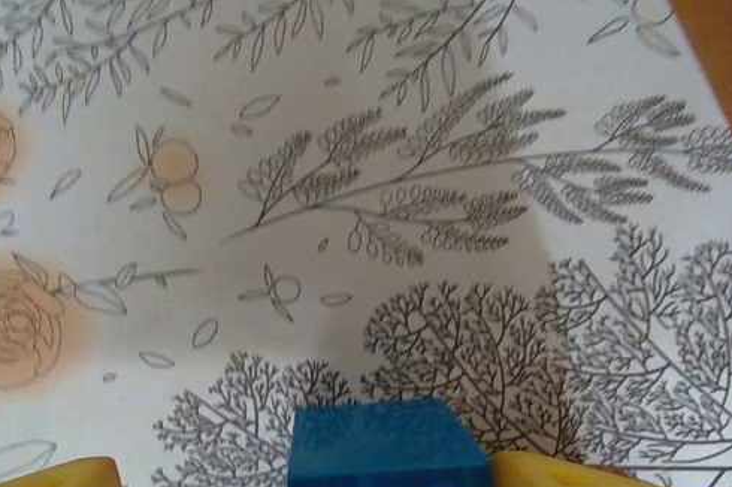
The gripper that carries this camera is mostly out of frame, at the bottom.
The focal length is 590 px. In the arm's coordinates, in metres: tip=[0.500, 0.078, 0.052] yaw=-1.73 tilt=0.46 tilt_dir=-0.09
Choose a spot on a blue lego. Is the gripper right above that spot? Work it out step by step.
Blue lego: pixel (389, 478)
Going straight down, the gripper lands at: (306, 483)
Gap right in the image ≈ 0.013 m
Gap up in the image ≈ 0.002 m
Image right, in the arm's axes = (cos(yaw), sin(yaw)) = (cos(-1.73), sin(-1.73)) = (-0.159, -0.987)
Image up, in the arm's axes = (-sin(yaw), cos(yaw)) = (0.987, -0.159)
Move = gap right × image right + gap up × image up = 0.013 × (-0.159, -0.987) + 0.002 × (0.987, -0.159) = (0.000, -0.013) m
Target = tip + move = (0.500, 0.078) + (0.000, -0.013) = (0.500, 0.065) m
Distance to move = √(0.000² + (-0.013)²) = 0.013 m
Lined up (within 0.02 m)? 0.013 < 0.02, so yes
